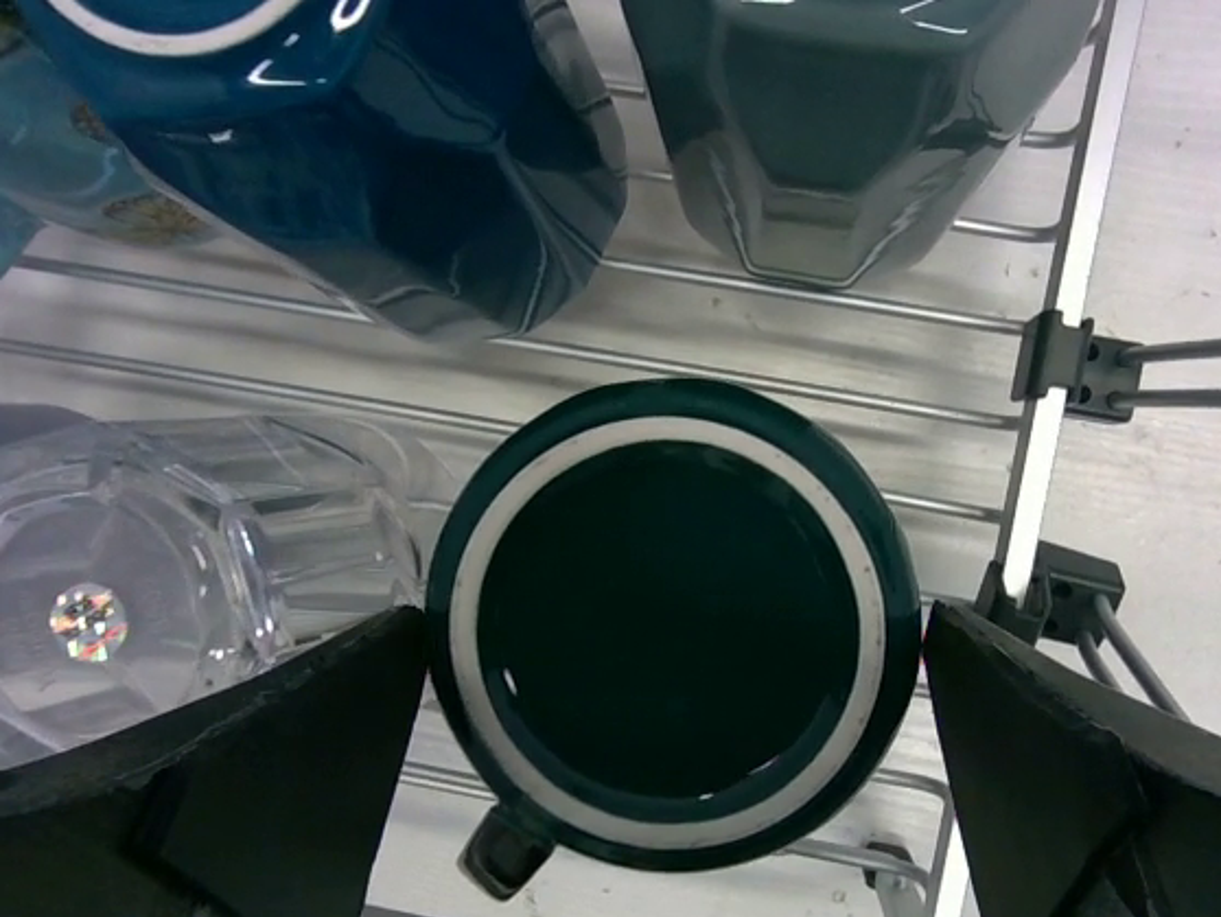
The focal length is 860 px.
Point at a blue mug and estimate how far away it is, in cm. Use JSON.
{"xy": [331, 132], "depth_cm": 11.8}
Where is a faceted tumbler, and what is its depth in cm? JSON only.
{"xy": [132, 594], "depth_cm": 13.8}
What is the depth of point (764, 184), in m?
0.147
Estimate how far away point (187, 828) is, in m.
0.085
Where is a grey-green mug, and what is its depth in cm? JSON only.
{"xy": [854, 112], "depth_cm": 12.1}
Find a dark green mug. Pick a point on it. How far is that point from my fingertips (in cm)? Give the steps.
Where the fingertips would meet: pixel (666, 673), depth ≈ 14.8 cm
Dark green mug: pixel (668, 624), depth ≈ 13.8 cm
Ahead = object depth − fingertip depth = 13.8 − 14.8 = -1.0 cm
Right of the fingertips ≈ 0.1 cm
Down from the fingertips ≈ -0.9 cm
Straight-line distance = √(ahead² + right² + down²) = √((-1.0)² + 0.1² + (-0.9)²) = 1.3 cm
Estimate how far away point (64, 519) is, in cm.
13.8
